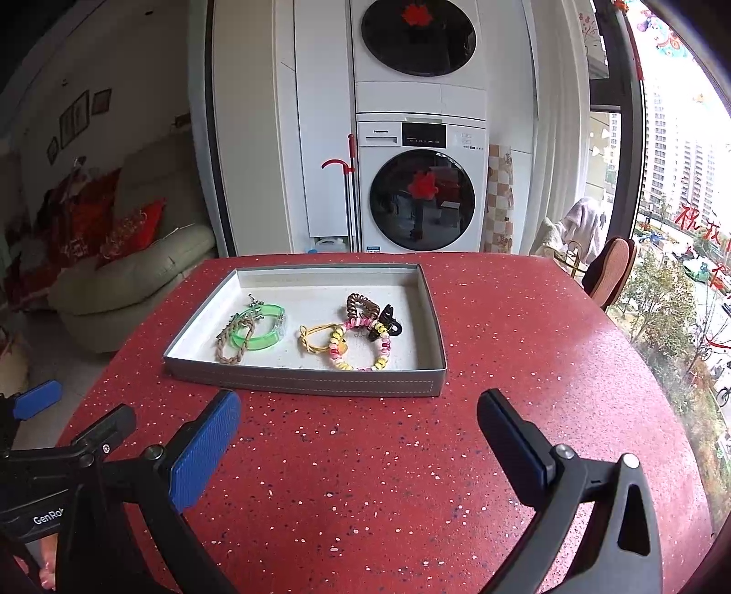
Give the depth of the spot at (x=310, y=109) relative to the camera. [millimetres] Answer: 1017
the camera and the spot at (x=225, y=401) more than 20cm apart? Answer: Nope.
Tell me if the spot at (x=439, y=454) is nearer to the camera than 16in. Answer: Yep.
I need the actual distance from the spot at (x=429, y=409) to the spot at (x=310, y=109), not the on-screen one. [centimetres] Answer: 129.9
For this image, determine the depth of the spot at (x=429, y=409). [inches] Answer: 9.3
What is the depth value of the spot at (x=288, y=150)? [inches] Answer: 37.8
